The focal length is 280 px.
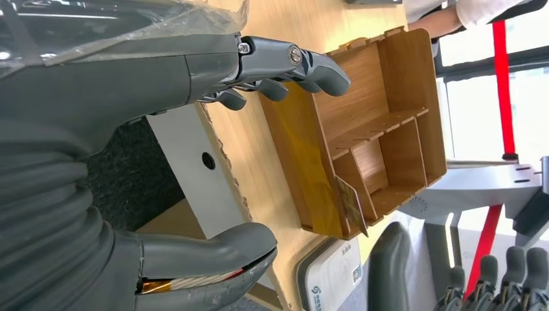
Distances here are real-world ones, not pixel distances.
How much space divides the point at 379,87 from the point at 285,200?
0.186 meters

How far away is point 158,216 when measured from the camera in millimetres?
940

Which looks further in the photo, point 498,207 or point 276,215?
point 498,207

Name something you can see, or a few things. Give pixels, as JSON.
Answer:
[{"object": "key card", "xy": [350, 203]}]

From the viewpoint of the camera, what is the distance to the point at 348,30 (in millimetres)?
383

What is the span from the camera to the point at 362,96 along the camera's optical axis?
34.6cm

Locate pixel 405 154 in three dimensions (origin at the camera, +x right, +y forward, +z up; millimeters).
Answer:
(165, 355, 5)

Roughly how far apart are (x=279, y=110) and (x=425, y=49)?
0.184 meters

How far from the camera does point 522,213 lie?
116.1cm

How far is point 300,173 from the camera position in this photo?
1.033 ft

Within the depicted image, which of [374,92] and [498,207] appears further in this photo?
[498,207]

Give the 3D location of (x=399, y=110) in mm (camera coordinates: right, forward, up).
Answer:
(158, 358, 61)

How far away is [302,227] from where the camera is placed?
13.89 inches

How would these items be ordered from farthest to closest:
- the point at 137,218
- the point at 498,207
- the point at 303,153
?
the point at 498,207, the point at 137,218, the point at 303,153

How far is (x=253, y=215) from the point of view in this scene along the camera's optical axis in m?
0.307

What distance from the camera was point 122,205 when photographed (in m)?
0.855

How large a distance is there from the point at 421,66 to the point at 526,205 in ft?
4.057

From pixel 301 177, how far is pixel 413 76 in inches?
7.14
